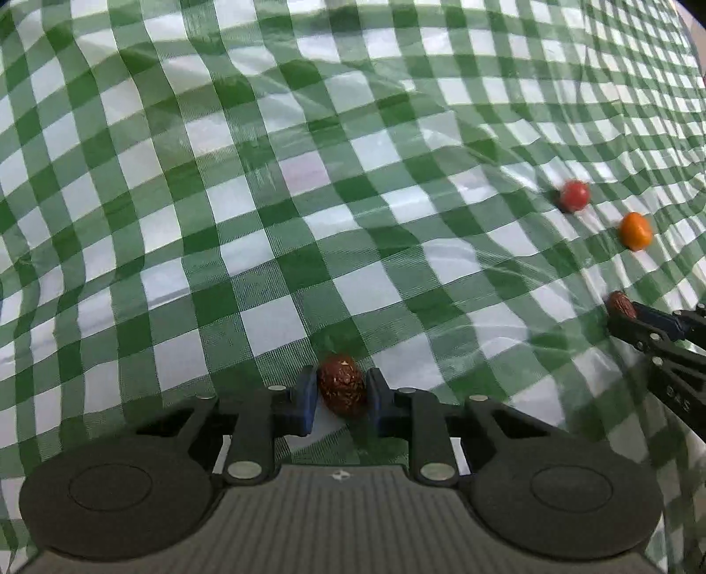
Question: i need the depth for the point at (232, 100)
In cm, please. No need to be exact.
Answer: 21 centimeters

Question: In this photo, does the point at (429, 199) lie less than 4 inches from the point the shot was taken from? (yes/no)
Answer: no

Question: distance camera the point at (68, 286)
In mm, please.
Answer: 202 millimeters

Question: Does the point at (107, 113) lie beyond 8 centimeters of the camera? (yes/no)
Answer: yes

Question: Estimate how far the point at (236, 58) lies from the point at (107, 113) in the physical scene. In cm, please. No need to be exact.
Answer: 11 centimeters

